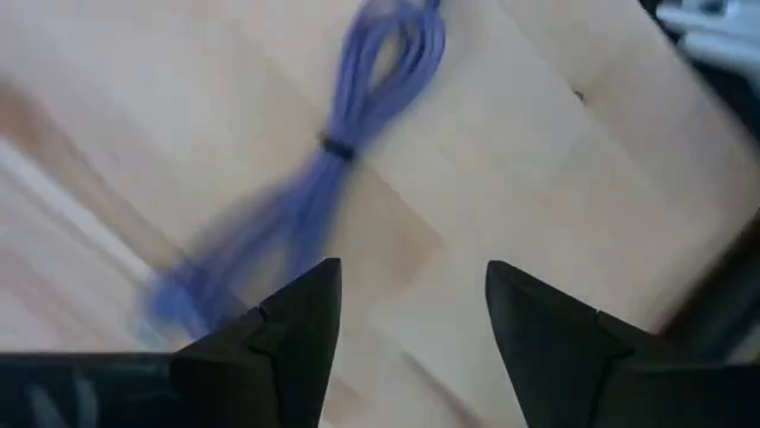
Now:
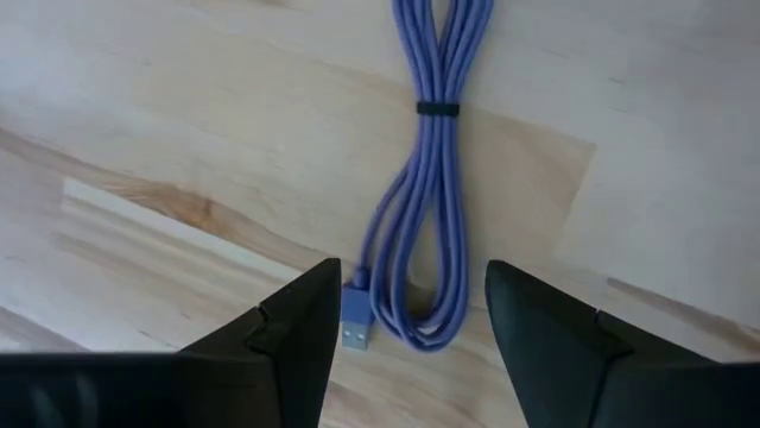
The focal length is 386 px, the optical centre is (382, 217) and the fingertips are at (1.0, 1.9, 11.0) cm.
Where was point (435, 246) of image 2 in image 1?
[277, 272]
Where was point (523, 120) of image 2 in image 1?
[401, 198]
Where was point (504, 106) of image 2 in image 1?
[393, 178]
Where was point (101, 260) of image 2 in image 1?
out of view
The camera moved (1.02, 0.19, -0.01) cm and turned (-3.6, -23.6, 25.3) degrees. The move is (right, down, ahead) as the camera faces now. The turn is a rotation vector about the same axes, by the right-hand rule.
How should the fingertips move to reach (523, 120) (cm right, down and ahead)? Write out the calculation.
Same point in image 1: (401, 198)
Lens distortion: small
With the camera's turn undone = (401, 198) rotated by (3.6, 23.6, -25.3) degrees = (551, 126)
Parallax in x = 551 - 523 = 28 px
Pixels from centre = 551 - 382 = 169 px
Depth = (focal length * move right - pixels from centre * move ahead) / parallax = (386 * 1.02 - 169 * (-0.01)) / 28 = (393.72 - (-1.69)) / 28 = 395.41 / 28 = 14.1 cm
Right of the camera = (x - centre x) * depth / focal length = (523 - 382) * 14.1 / 386 = 5.2 cm
Down from the camera = (y - centre y) * depth / focal length = (120 - 217) * 14.1 / 386 = -3.5 cm
From the fingertips = (right, down, depth) - fingertips = (5.2, -3.5, 14.1) - (1.0, 1.9, 11.0) = (4.2, -5.4, 3.1) cm
Between the fingers? no
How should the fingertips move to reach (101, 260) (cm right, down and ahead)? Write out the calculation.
Same point in image 1: out of view, so can't triangulate
Depth ≈ 20.1 cm
Right of the camera ≈ -14.8 cm
Down from the camera ≈ 2.3 cm
From the fingertips = (right, down, depth) - fingertips = (-14.8, 2.3, 20.1) - (1.0, 1.9, 11.0) = (-15.8, 0.4, 9.1) cm
Between the fingers? no
